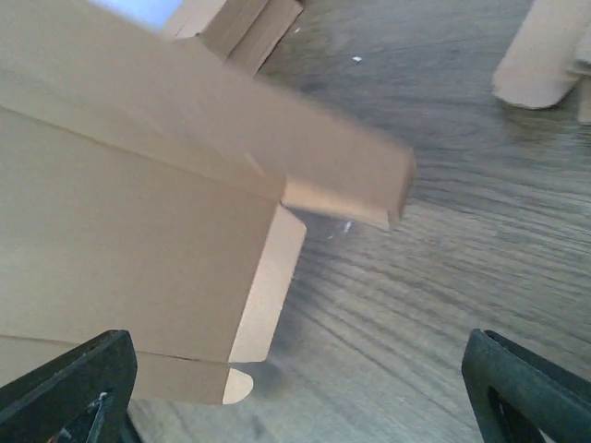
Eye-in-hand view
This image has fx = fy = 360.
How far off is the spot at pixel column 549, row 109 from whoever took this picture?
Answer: 10.3 inches from the camera.
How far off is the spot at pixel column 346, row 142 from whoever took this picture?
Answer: 5.9 inches from the camera.
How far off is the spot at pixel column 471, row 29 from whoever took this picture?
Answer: 13.7 inches from the camera.
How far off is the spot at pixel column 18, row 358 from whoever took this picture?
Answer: 8.1 inches from the camera.
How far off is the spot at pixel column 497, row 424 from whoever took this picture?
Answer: 3.2 inches from the camera.
